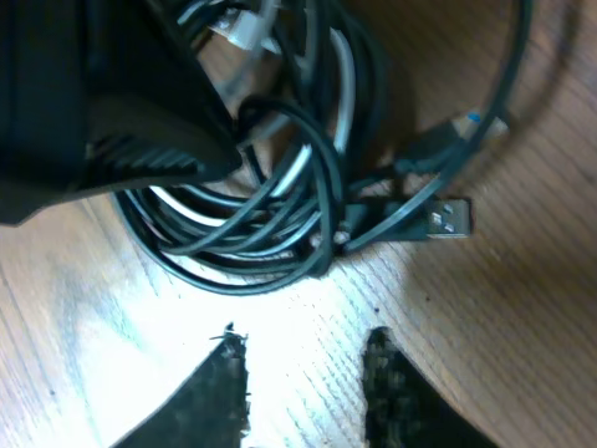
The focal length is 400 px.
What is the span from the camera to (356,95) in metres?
0.14

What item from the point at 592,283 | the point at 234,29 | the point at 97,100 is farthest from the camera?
the point at 234,29

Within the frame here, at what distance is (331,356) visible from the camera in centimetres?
15.3

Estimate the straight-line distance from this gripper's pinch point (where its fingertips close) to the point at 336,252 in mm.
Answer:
54

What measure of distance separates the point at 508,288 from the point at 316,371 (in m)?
0.07

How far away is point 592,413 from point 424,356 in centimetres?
5.1

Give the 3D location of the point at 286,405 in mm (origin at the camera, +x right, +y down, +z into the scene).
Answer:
(-5, 72, 160)

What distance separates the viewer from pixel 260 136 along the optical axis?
0.14 m

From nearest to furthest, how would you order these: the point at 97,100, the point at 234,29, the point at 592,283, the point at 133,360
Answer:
the point at 97,100 → the point at 592,283 → the point at 234,29 → the point at 133,360

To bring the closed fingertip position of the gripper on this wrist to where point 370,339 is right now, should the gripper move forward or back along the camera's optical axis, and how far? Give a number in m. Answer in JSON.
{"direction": "forward", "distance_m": 0.052}

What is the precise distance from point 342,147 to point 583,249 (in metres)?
0.08

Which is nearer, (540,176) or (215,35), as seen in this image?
(540,176)

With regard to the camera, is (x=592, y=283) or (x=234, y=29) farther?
(x=234, y=29)

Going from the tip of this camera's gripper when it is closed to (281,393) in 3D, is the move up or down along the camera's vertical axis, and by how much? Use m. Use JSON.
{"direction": "down", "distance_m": 0.033}

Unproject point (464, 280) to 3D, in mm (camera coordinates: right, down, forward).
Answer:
(56, 19, 136)

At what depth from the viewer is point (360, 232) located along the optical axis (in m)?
0.14

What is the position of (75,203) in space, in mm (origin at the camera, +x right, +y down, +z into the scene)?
(-110, -10, 198)

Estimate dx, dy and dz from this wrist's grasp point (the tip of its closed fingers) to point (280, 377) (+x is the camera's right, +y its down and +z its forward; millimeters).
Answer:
(-7, 27, 66)

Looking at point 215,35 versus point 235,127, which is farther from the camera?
point 215,35

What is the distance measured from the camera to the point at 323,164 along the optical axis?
129mm

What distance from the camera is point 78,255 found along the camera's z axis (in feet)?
0.65

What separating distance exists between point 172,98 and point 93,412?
6.99 inches

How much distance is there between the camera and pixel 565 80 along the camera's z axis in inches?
4.86

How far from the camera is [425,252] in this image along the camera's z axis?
140 mm

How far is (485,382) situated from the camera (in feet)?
0.44

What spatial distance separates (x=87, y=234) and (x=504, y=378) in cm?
18.7

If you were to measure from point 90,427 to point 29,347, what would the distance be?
5.5cm
